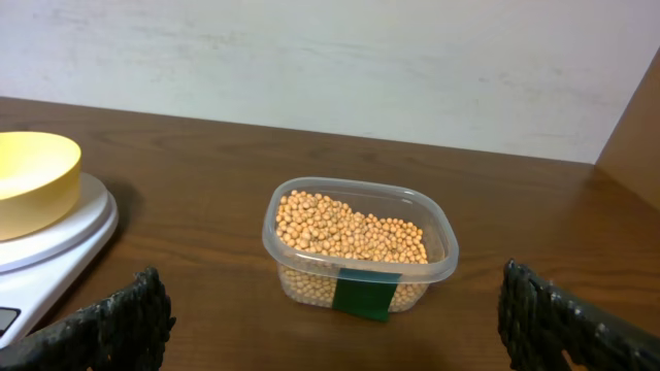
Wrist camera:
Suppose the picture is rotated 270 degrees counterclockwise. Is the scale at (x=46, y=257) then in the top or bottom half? top
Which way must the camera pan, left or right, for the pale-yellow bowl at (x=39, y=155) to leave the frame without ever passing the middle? right
